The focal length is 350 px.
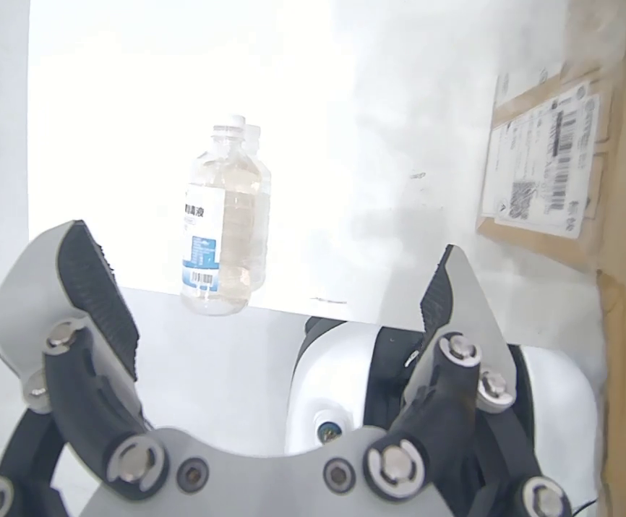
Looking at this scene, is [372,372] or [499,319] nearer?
[499,319]

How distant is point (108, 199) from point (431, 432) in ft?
1.269

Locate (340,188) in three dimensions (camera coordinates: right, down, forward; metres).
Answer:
(0.026, -0.067, 0.334)

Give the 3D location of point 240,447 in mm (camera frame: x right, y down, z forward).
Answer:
(-224, 584, 1082)

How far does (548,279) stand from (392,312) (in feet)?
0.461

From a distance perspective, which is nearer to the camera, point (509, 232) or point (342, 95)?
point (509, 232)

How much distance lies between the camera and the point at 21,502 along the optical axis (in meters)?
0.058

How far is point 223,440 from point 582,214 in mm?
1153

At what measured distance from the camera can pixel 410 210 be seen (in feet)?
1.092

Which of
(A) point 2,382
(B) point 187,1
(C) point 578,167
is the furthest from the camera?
(A) point 2,382

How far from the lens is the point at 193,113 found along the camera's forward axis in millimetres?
328

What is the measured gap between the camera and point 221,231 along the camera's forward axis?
11.34 inches

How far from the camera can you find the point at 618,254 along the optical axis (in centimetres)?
15.5

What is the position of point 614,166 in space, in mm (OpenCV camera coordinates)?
(134, -40, 158)

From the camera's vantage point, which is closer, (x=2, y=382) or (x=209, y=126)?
(x=209, y=126)

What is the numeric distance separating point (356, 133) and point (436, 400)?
28.6 cm

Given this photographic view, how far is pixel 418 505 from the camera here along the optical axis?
6.2 cm

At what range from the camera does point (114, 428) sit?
6.2cm

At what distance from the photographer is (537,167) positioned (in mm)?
229

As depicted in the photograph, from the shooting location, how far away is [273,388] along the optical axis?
1.029m

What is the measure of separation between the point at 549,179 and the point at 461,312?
15.8cm

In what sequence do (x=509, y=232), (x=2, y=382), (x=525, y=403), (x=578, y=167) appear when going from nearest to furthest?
(x=578, y=167)
(x=509, y=232)
(x=525, y=403)
(x=2, y=382)

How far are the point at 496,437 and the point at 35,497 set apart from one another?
0.311 ft
